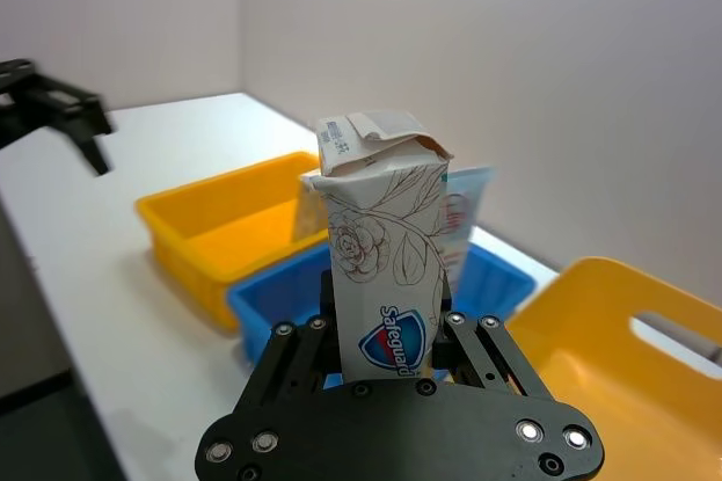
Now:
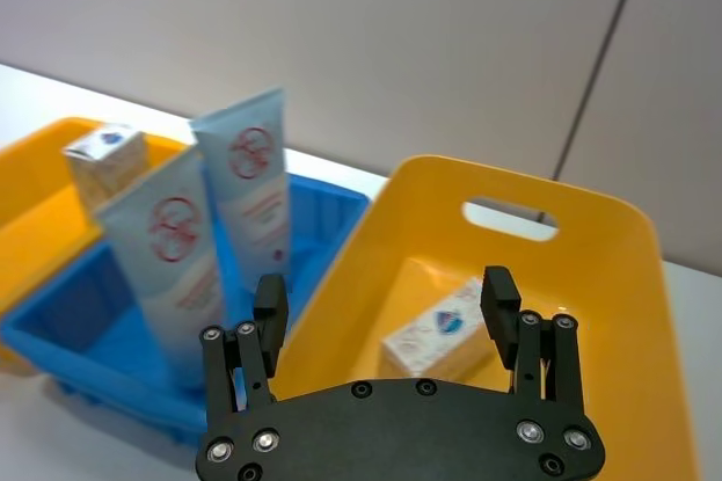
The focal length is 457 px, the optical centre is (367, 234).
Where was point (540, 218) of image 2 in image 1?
[715, 356]
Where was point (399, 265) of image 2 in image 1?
[547, 354]
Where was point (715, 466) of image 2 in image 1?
out of view
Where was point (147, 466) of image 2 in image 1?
hidden
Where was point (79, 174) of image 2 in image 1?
[306, 196]
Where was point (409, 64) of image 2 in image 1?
[608, 171]
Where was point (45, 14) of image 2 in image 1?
[308, 72]
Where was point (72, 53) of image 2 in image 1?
[316, 103]
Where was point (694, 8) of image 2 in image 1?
out of view
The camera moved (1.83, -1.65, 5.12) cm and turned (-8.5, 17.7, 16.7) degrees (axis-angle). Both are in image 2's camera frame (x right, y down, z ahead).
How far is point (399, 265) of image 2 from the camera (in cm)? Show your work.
In image 1: (547, 354)
Lens distortion: small
With the camera's turn undone = (547, 354) rotated by (8.5, -17.7, -16.7) degrees = (411, 246)
Shift in y = 246 − 265 = -19 px
Pixels from centre = 246 − 234 = 12 px
Depth = (focal length × move down − pixels from centre × move ahead) / shift = (457 × (-1.65) − 12 × 5.12) / (-19) = (-754.05 − 61.44) / (-19) = -815.49 / (-19) = 42.9 cm
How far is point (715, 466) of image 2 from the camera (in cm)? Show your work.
In image 1: out of view, so can't triangulate
Estimated depth ≈ 31.0 cm
